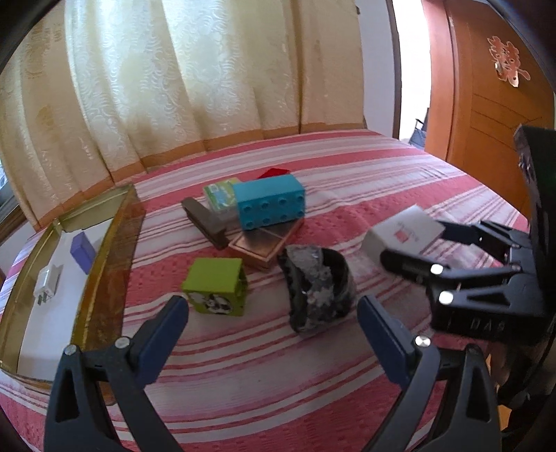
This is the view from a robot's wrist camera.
**Judge whether the blue brick seen at [269, 202] lies more than 10 centimeters away from the camera. Return a boolean.**
True

**The green card pack seen at [221, 195] or the green block seen at [217, 290], which one's closer? Reply in plain English.**
The green block, it seems.

**distance camera the brown bar seen at [205, 223]
Round it. Reply in plain English.**
Around 21 centimeters.

**Tell me by how much the spot at [339, 215] is farther from the camera than the gold tray seen at [104, 243]. Round it. Reply in plain English.**
I'd say 8 centimeters.

**how far away is the spot at [393, 189] from the camera in this shot
Round it. Reply in plain English.**
28 centimeters, roughly.

